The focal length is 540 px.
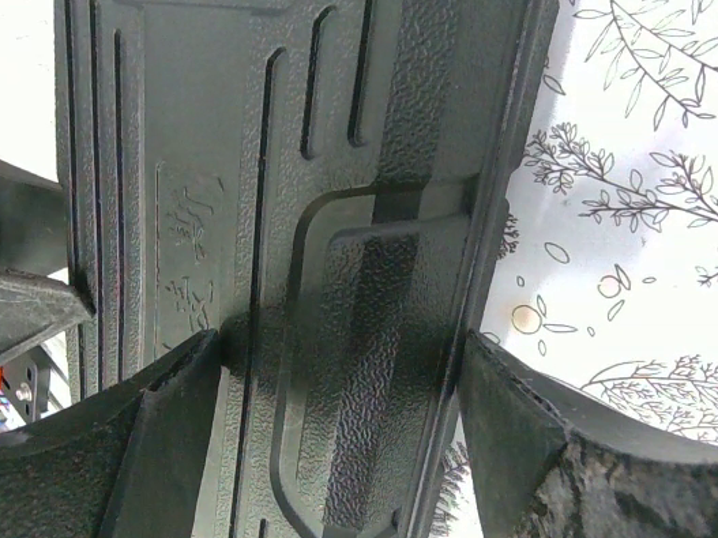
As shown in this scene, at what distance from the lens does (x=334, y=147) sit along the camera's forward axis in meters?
0.108

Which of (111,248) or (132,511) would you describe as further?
(111,248)

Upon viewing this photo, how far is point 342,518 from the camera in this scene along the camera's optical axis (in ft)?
0.429

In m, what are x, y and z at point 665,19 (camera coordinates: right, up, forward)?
(0.072, 0.059, 0.127)

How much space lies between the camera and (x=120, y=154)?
15.5 cm

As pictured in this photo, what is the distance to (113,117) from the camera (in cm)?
15.1

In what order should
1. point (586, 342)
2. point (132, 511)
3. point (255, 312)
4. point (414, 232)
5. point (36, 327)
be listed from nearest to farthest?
point (132, 511) < point (414, 232) < point (255, 312) < point (586, 342) < point (36, 327)

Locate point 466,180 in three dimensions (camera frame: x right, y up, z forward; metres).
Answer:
(0.022, 0.018, 0.112)

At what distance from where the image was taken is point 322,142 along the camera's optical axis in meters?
0.110

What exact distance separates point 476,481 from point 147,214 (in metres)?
0.114

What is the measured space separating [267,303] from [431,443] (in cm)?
5.5

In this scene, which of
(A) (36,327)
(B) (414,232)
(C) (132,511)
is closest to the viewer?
(C) (132,511)

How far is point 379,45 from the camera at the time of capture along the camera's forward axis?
3.90 inches

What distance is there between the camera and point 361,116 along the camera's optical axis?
104 mm

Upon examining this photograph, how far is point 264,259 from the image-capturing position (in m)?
0.126

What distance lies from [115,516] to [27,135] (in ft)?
1.037

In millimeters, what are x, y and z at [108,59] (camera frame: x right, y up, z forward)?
(-70, 59, 147)

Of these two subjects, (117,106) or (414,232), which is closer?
(414,232)

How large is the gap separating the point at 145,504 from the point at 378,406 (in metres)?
0.052

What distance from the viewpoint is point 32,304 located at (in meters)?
0.174

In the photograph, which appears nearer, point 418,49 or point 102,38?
point 418,49

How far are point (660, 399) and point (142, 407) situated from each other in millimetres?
130
